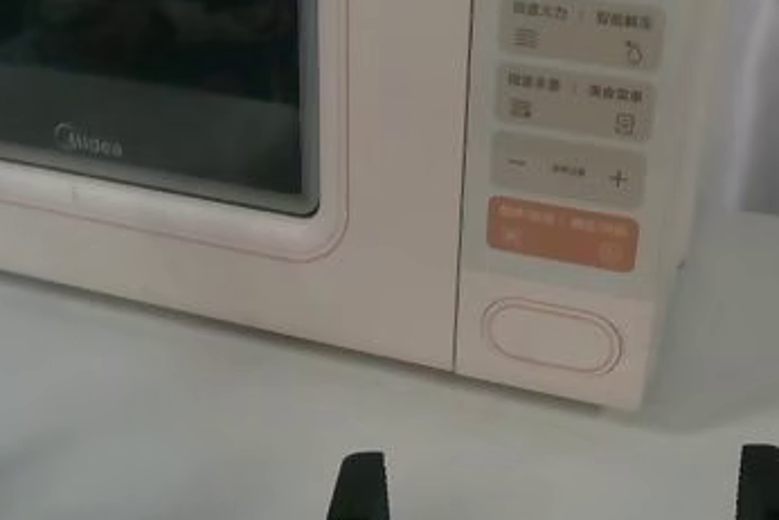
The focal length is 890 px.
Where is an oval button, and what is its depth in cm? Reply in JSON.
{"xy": [554, 332], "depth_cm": 35.5}
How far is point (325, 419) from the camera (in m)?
0.366
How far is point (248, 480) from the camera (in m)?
0.331
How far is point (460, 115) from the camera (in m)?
0.333
